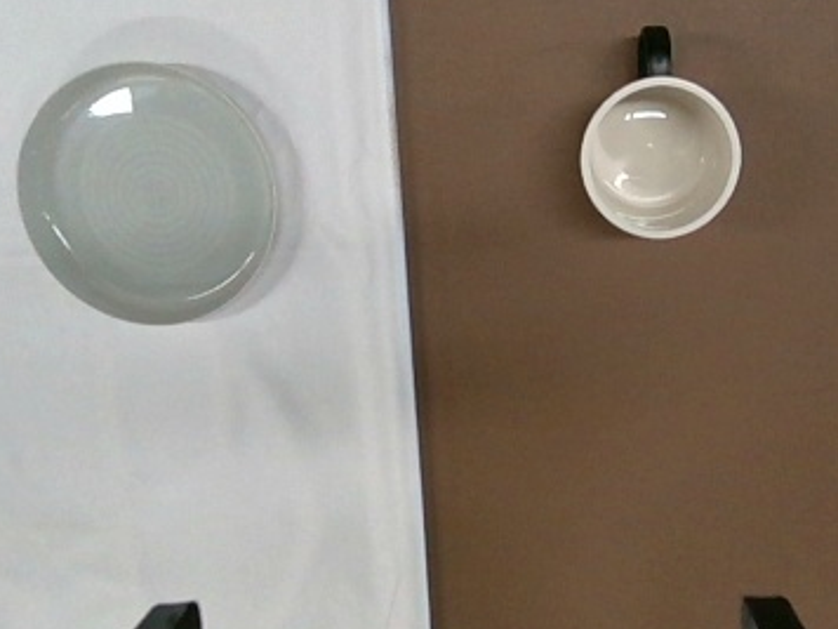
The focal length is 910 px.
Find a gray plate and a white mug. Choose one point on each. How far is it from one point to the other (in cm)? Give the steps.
Gray plate: at (149, 191), depth ~ 63.9 cm
White mug: at (662, 159), depth ~ 61.4 cm
Gap across the image ~ 35.7 cm
Depth gap = 63.9 - 61.4 = 2.5 cm
Straight-line distance = sqrt(gap across the image**2 + depth gap**2) = sqrt(35.7**2 + 2.5**2) = 35.8 cm
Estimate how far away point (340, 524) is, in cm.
69.4
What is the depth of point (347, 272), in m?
0.65
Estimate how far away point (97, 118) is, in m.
0.63
